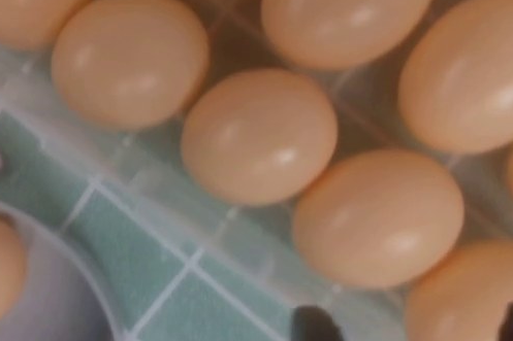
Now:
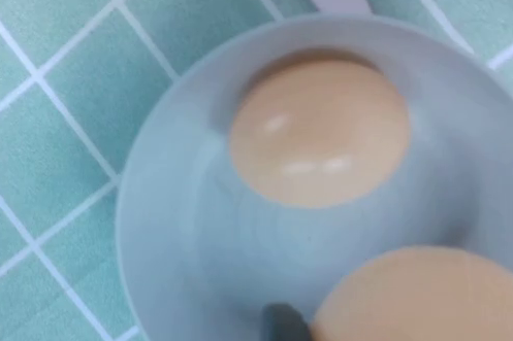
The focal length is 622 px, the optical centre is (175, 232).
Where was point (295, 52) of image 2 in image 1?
out of view
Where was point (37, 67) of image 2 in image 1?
out of view
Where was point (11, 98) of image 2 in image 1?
out of view
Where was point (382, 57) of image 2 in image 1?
out of view
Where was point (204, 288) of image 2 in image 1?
out of view
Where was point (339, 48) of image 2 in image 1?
out of view
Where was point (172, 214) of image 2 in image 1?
out of view
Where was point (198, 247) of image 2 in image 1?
out of view
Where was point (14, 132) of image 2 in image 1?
out of view
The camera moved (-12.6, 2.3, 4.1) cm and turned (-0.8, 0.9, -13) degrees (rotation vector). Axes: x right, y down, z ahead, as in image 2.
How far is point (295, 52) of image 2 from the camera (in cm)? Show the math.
Match in image 1: out of view, so can't triangulate
Depth by eye ≈ 18.0 cm
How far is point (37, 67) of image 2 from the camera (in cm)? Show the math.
Match in image 1: out of view, so can't triangulate
Depth by eye ≈ 23.0 cm
